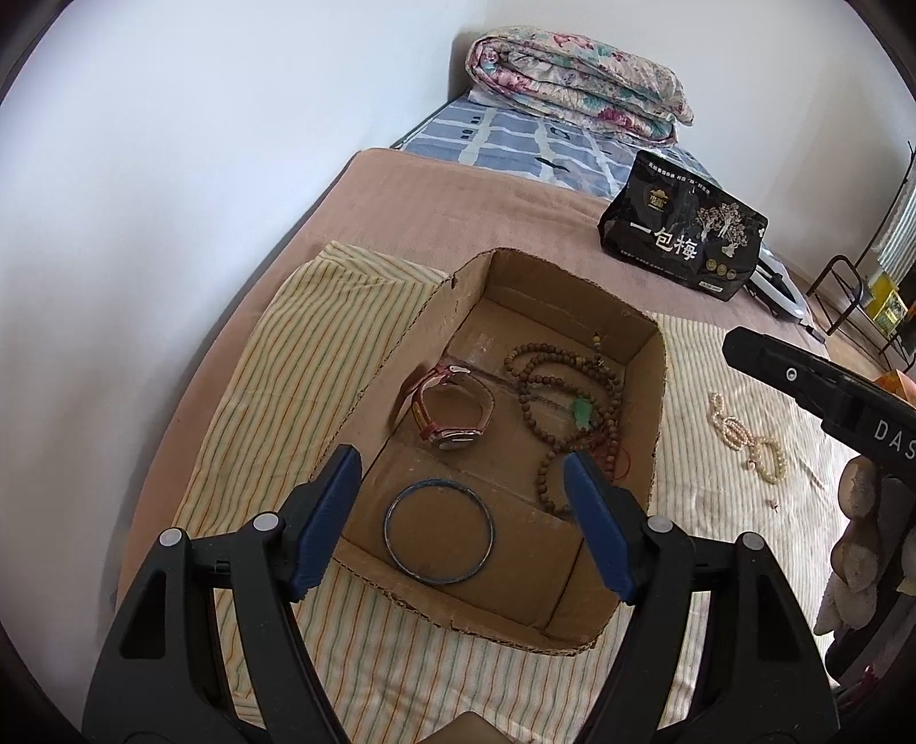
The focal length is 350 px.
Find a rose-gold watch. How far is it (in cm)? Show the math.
Position in the image: (440, 435)
Edge pixels: (420, 379), (479, 437)
Apparent size = √((479 − 420)² + (437 − 379)²) = 83 px
Physical size ≈ 5.6 cm
Distance from the camera = focal length × physical size / apparent size = 350 × 5.6 / 83 = 23.6 cm
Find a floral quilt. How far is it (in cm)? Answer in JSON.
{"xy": [580, 81], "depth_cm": 77.5}
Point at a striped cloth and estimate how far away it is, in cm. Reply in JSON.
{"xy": [344, 313], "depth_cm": 29.9}
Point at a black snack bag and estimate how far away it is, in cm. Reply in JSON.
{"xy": [672, 223], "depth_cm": 37.1}
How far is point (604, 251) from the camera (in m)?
0.43
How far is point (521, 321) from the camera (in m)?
0.32
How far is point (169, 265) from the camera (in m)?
0.21
